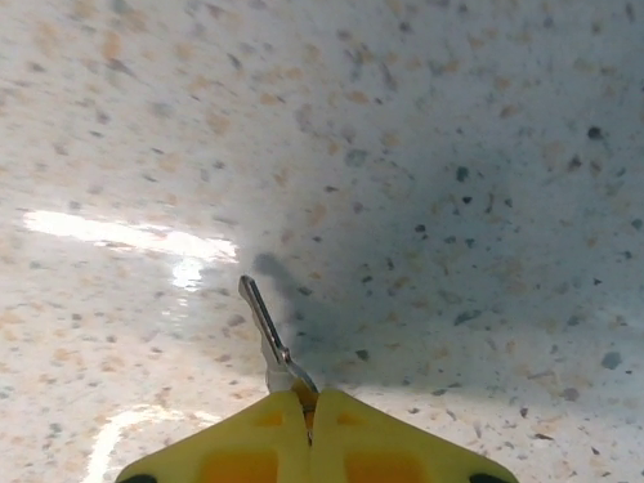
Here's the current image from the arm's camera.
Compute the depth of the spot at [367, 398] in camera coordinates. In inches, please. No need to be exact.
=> 4in.
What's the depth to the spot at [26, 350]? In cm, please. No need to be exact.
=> 11cm.
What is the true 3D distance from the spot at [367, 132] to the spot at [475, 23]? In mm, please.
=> 23mm.
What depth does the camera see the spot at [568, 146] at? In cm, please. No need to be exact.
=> 8cm.
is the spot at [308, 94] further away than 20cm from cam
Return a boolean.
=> False
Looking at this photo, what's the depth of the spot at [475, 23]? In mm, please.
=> 75mm.
